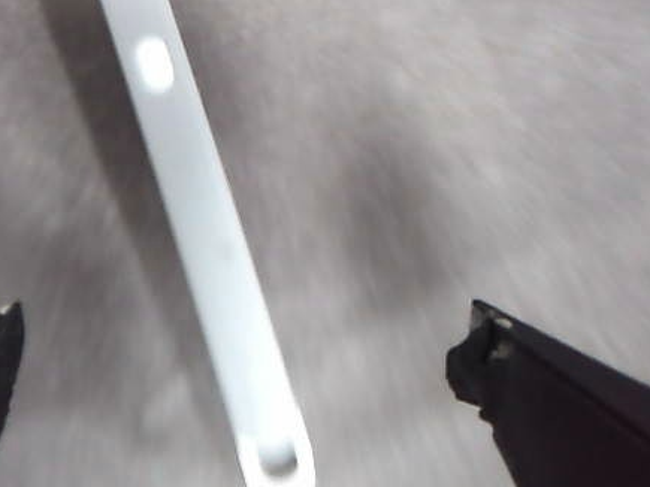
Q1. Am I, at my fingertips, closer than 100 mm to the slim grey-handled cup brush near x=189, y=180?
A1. yes

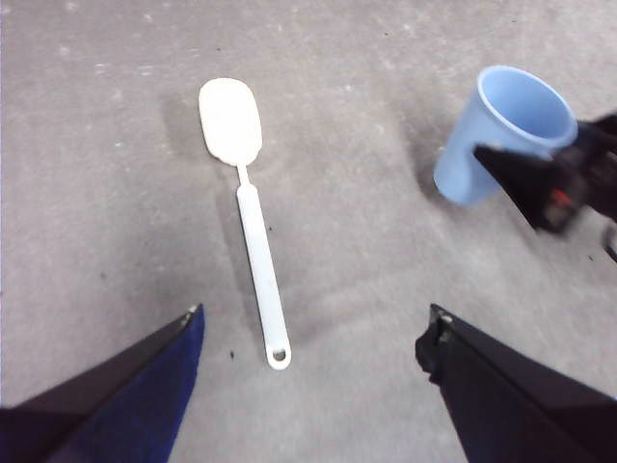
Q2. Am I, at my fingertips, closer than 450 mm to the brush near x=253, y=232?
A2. yes

